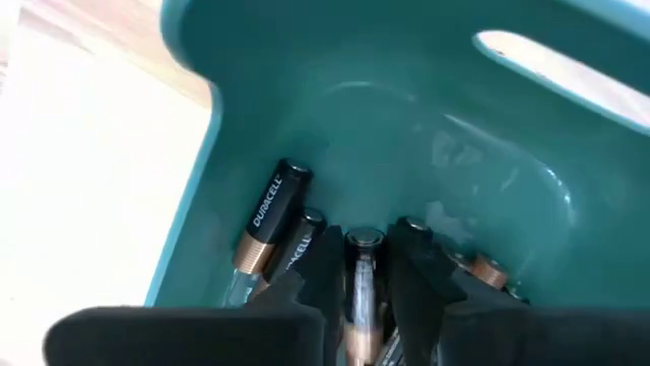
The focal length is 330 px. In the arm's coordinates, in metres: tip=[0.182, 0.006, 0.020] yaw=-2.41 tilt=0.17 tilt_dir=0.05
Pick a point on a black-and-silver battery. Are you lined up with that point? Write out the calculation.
Black-and-silver battery: at (364, 238)
Going straight down, the gripper lands at: (360, 242)
Offset right in the image ≈ 0.001 m
Offset up in the image ≈ 0.006 m
Image right, in the arm's axes = (cos(yaw), sin(yaw)) = (cos(-2.41), sin(-2.41)) = (-0.744, -0.668)
Image up, in the arm's axes = (-sin(yaw), cos(yaw)) = (0.668, -0.744)
Move = offset right * image right + offset up * image up = 0.001 * (-0.744, -0.668) + 0.006 * (0.668, -0.744) = (0.003, -0.005) m
New position = tip + move = (0.182, 0.006) + (0.003, -0.005) = (0.185, 0.001) m
Distance to move = sqrt(0.003^2 + (-0.005)^2) = 0.006 m
Lined up (within 0.02 m)? 0.006 < 0.02, so yes
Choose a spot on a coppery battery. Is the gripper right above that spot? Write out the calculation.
Coppery battery: at (280, 199)
Going straight down, the gripper lands at: (360, 242)
Offset right in the image ≈ -0.031 m
Offset up in the image ≈ 0.009 m
Image right, in the arm's axes = (cos(yaw), sin(yaw)) = (cos(-2.41), sin(-2.41)) = (-0.744, -0.668)
Image up, in the arm's axes = (-sin(yaw), cos(yaw)) = (0.668, -0.744)
Move = offset right * image right + offset up * image up = -0.031 * (-0.744, -0.668) + 0.009 * (0.668, -0.744) = (0.029, 0.014) m
New position = tip + move = (0.182, 0.006) + (0.029, 0.014) = (0.211, 0.020) m
Distance to move = sqrt(0.029^2 + 0.014^2) = 0.032 m
Lined up (within 0.02 m)? 0.032 >= 0.02, so no
